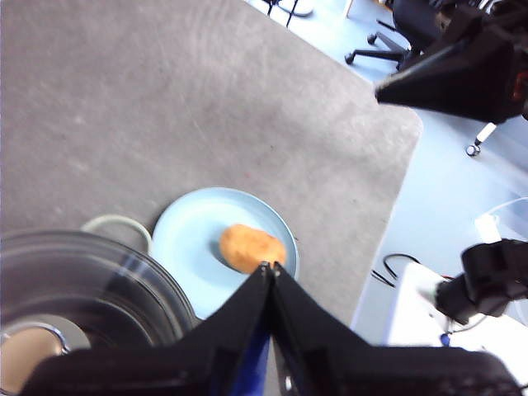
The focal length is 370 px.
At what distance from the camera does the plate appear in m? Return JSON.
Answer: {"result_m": 0.508}
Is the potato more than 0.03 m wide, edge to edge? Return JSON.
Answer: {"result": true}
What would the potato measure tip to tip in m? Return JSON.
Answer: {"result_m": 0.088}
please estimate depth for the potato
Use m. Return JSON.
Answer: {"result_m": 0.462}
